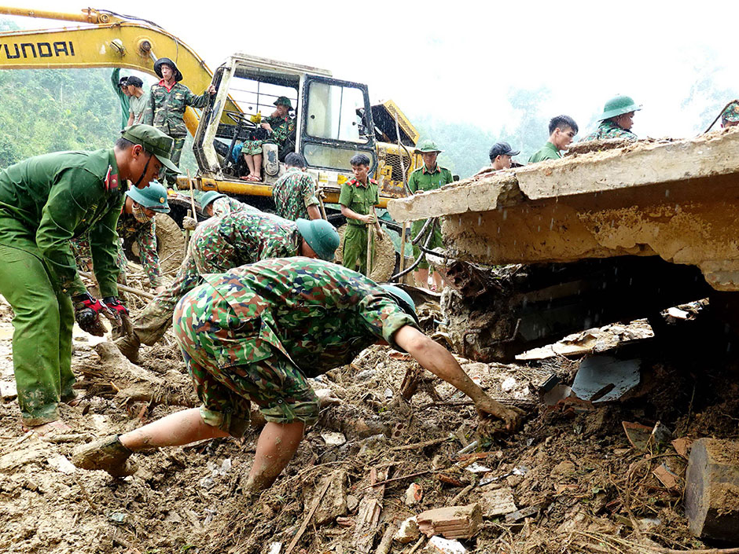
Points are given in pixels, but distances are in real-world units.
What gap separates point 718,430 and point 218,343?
2.29 m

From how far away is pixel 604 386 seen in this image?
126 inches

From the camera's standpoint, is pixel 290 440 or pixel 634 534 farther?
pixel 290 440

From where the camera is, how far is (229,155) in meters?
8.62

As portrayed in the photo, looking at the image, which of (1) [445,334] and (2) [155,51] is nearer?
(1) [445,334]

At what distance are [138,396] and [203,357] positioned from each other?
162 cm

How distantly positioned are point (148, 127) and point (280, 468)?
2353mm

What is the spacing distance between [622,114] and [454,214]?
2.49 m

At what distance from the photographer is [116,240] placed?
4.12 metres

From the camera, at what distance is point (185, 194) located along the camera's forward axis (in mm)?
8599

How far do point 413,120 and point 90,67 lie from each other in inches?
1635

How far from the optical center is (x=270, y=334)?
2497 mm

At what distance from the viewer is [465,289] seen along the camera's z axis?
3174 millimetres

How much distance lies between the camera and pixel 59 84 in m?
24.9

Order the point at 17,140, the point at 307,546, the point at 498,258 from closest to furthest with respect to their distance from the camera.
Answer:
the point at 307,546 < the point at 498,258 < the point at 17,140

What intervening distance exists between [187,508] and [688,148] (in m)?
2.85

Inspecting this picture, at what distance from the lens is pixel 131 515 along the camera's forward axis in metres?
2.70

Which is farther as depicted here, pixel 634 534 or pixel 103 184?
pixel 103 184

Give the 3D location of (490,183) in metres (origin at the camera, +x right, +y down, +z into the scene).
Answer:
(0.53, -0.41, 2.37)

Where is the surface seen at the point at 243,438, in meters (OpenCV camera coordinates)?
(-0.80, 1.03, 3.47)

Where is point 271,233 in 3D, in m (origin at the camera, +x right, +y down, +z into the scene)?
(-0.68, -0.30, 3.82)

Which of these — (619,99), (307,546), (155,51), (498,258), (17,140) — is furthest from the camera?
(17,140)

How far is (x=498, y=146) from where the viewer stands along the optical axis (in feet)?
19.3
